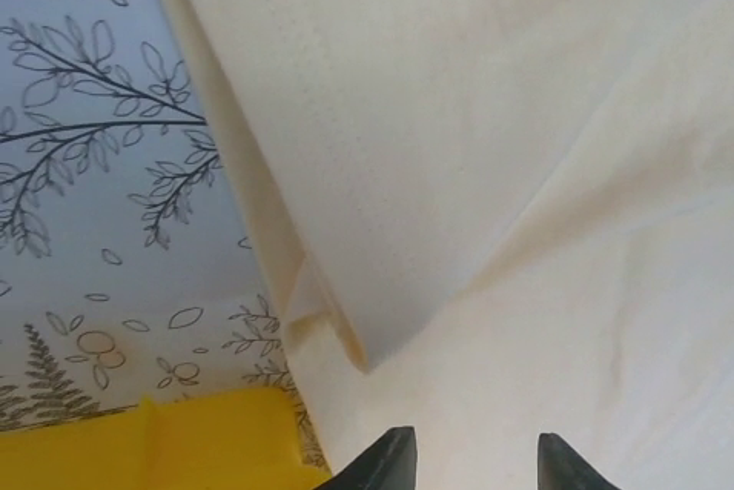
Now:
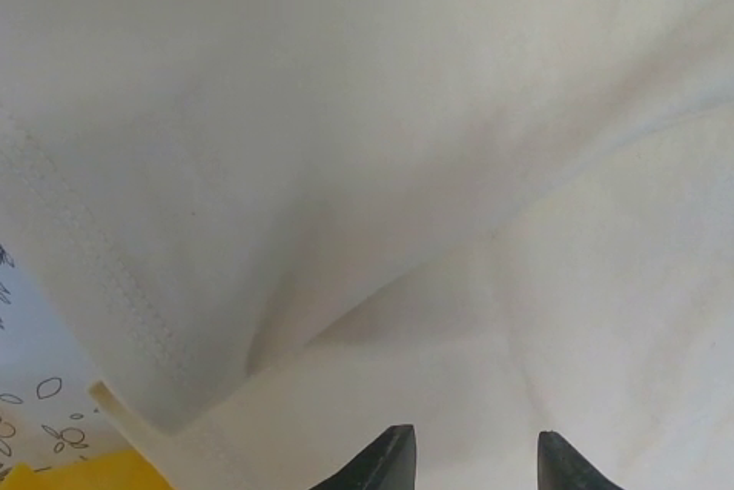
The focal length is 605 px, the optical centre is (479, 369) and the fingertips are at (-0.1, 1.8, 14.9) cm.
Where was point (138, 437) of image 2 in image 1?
[310, 368]
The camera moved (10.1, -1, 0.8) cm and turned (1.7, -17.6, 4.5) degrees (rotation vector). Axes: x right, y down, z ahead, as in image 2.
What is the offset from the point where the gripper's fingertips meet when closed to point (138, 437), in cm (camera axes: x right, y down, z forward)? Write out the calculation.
Same point in image 1: (310, 368)
Lens distortion: small
With the camera's turn undone = (310, 368) rotated by (-1.7, 17.6, -4.5) degrees = (501, 391)
Disparity in x = 501 - 138 = 363 px
Pixels from centre = 501 - 479 = 22 px
Depth = (focal length * move right - pixels from centre * move ahead) / disparity = (605 * 10.1 - 22 * 0.8) / 363 = (6110.5 - 17.6) / 363 = 6092.9 / 363 = 16.8 cm
Right of the camera = (x - centre x) * depth / focal length = (138 - 479) * 16.8 / 605 = -9.5 cm
Down from the camera = (y - centre y) * depth / focal length = (437 - 369) * 16.8 / 605 = 1.9 cm
From the fingertips = (right, down, depth) - fingertips = (-9.5, 1.9, 16.8) - (-0.1, 1.8, 14.9) = (-9.4, 0.1, 1.9) cm
Is that point where the fingertips would close? no
